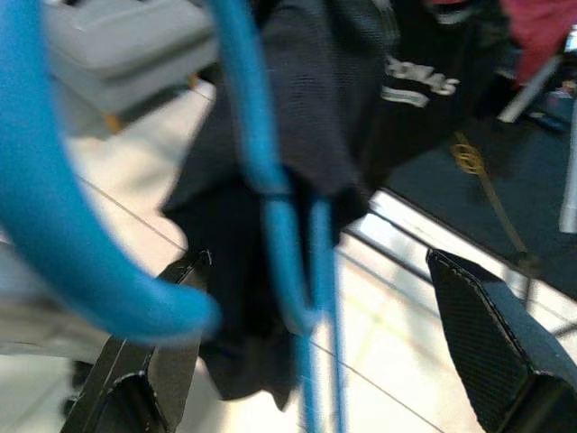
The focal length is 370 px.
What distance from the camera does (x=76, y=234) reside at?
0.199 feet

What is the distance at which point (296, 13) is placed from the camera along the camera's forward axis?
15.0cm

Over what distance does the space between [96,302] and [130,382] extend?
0.058 feet

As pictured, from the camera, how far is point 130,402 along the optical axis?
68 mm

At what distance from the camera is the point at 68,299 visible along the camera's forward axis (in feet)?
0.205

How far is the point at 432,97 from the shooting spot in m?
0.647

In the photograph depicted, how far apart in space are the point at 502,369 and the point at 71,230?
0.274 feet

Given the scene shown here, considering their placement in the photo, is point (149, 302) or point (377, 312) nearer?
point (149, 302)

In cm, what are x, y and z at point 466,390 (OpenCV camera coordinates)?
(4.2, 4.2, 8.6)

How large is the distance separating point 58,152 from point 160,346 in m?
0.040

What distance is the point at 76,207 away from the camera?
0.201 ft

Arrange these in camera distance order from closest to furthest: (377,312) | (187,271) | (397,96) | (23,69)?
1. (23,69)
2. (187,271)
3. (397,96)
4. (377,312)

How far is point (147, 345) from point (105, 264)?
0.061 feet

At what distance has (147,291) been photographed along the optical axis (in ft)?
0.202

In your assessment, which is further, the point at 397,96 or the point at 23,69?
the point at 397,96

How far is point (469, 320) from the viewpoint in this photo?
0.281 ft

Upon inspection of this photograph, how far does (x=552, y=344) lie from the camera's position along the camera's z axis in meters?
0.070

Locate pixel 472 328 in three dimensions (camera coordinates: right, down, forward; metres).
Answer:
(0.042, 0.027, 0.084)

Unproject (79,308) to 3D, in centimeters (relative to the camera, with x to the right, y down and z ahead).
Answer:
(-3.5, 1.6, 6.2)

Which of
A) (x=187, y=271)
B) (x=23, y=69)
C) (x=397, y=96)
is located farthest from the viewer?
(x=397, y=96)

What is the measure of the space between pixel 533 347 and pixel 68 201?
8.7cm

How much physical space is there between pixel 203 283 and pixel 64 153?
52mm
